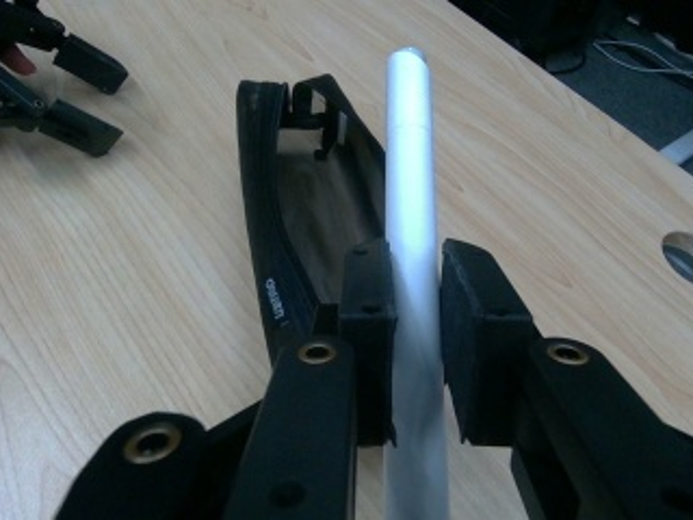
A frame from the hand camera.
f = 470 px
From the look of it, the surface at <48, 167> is 11.8 inches from the camera.
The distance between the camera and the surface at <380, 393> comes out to 3.1 inches.
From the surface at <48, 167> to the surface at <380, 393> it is 11.9 inches.
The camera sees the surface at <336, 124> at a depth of 12.0 inches.
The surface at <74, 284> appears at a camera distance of 10.1 inches.
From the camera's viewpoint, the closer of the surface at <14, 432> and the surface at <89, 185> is the surface at <14, 432>.
